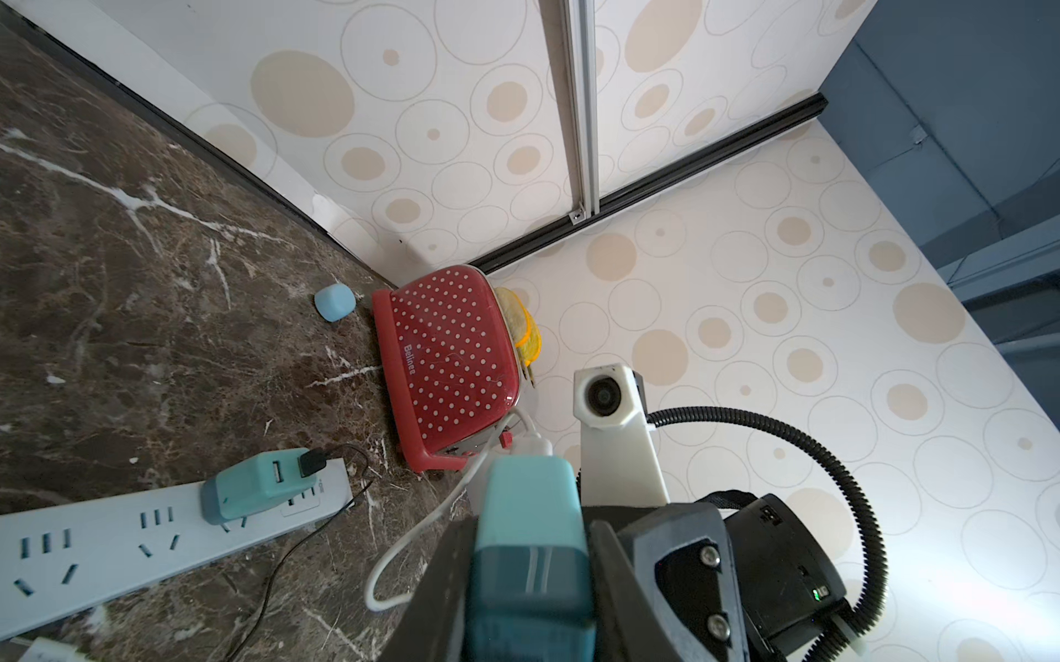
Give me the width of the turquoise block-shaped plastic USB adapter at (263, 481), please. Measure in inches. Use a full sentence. To grasp the turquoise block-shaped plastic USB adapter at (263, 481), the gripper must open about 1.2 inches.
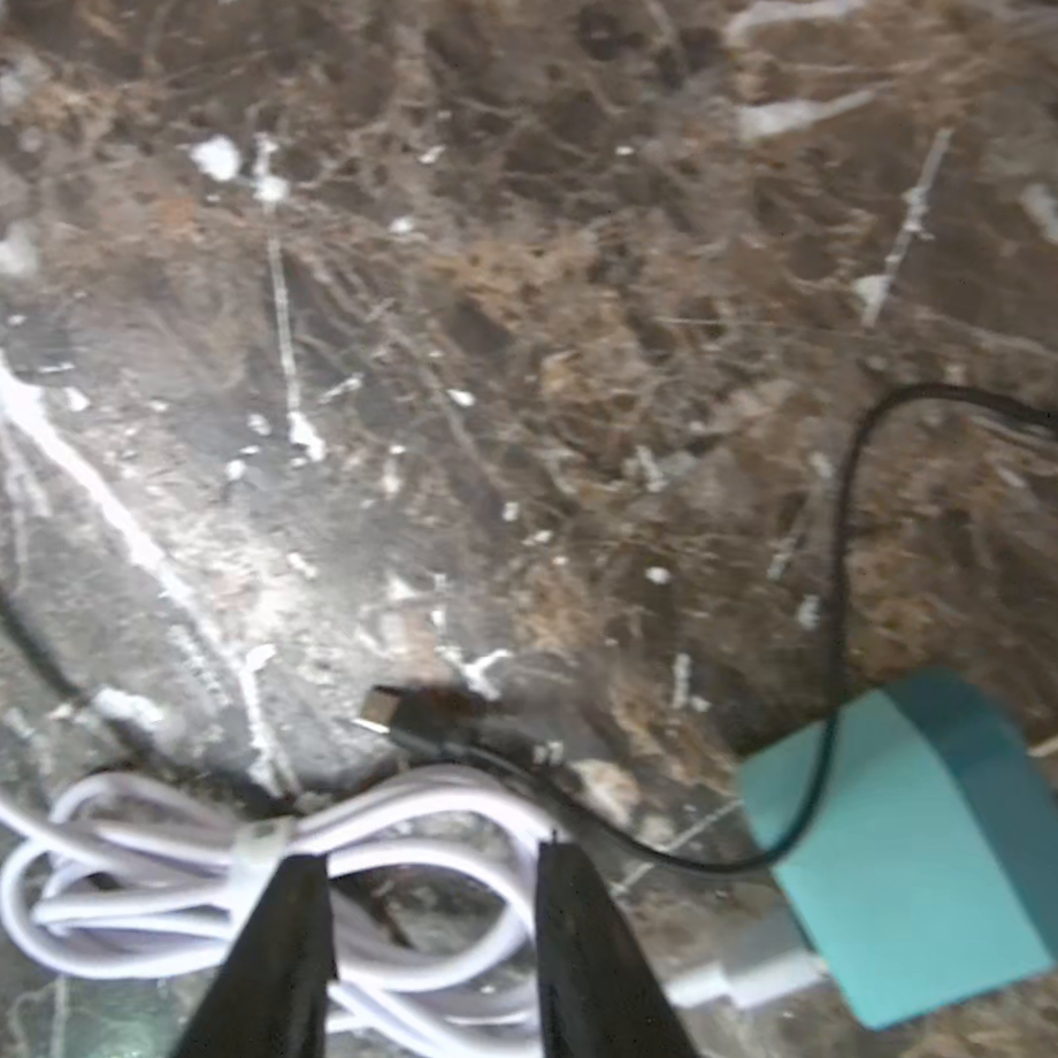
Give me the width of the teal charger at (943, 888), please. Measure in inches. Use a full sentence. To grasp the teal charger at (943, 888), the gripper must open about 1.7 inches.
